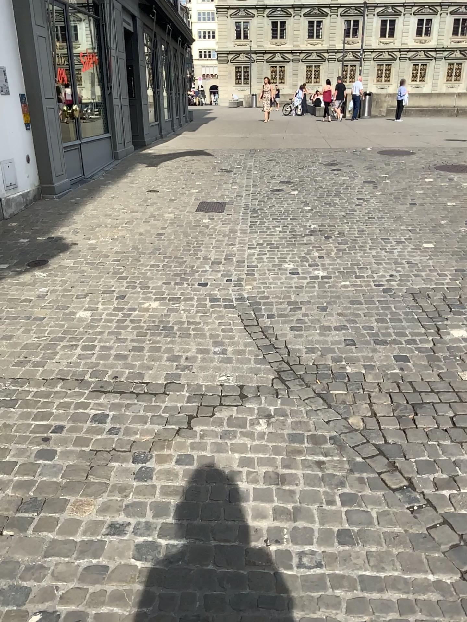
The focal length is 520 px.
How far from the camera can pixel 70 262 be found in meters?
4.77

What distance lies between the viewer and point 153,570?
5.84ft

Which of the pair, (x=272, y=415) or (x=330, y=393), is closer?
(x=272, y=415)

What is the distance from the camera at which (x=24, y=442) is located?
2.39 m

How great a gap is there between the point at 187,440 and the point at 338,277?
2.43 metres

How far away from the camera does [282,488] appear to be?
2.18 meters

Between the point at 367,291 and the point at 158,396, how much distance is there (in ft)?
6.80

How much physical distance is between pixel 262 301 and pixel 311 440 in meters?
1.65

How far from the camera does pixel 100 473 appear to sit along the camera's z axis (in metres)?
2.21

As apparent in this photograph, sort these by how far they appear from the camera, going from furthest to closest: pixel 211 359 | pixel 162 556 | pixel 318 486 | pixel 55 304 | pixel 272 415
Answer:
pixel 55 304 > pixel 211 359 > pixel 272 415 > pixel 318 486 > pixel 162 556

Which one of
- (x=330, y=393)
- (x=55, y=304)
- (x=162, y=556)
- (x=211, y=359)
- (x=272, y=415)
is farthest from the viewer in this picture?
(x=55, y=304)

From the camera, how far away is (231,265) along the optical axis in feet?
15.5

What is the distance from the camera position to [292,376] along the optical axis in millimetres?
3008

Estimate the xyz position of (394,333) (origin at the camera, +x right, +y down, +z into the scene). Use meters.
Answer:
(1.08, 0.19, 3.46)

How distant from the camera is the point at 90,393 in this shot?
110 inches

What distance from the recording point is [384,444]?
96.0 inches

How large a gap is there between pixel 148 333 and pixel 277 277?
141 centimetres

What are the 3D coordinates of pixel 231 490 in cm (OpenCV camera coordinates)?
(-1, 78, 216)

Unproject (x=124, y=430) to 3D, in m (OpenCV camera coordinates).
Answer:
(-0.53, 0.61, 2.52)

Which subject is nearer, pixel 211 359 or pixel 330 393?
pixel 330 393

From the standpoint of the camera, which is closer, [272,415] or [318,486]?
[318,486]

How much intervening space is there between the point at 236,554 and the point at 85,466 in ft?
2.58

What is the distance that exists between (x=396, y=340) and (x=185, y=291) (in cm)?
169
